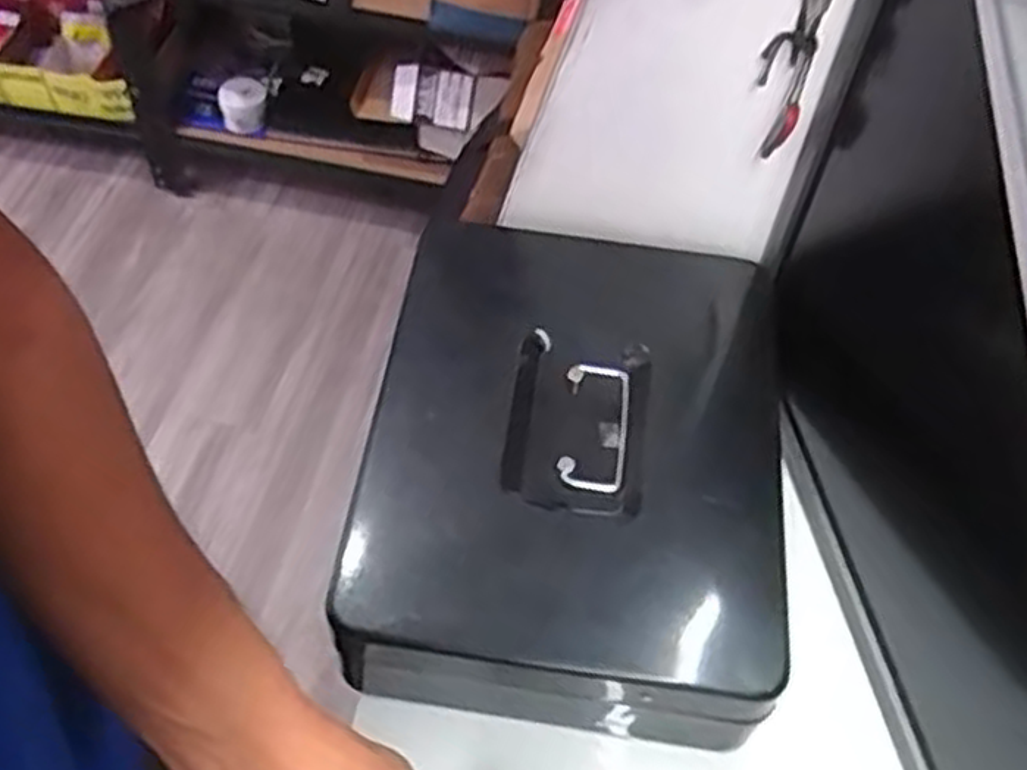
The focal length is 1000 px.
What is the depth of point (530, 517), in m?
0.57
